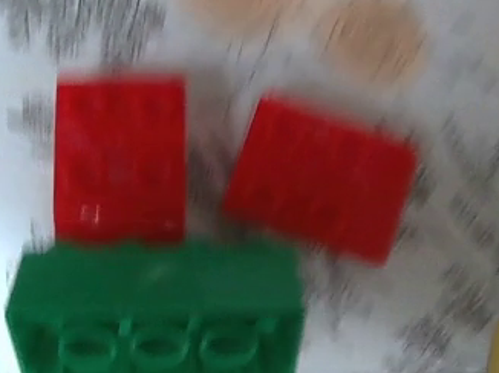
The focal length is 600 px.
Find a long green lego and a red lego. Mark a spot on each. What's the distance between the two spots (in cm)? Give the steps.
Long green lego: pixel (198, 314), depth ~ 12.9 cm
Red lego: pixel (320, 179), depth ~ 14.5 cm
Gap across the image ~ 4.0 cm
Depth gap = 14.5 - 12.9 = 1.6 cm
Total distance = sqrt(gap across the image**2 + depth gap**2) = sqrt(4.0**2 + 1.6**2) = 4.3 cm
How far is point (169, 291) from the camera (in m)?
0.13
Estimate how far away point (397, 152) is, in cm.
15.0
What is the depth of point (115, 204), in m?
0.14
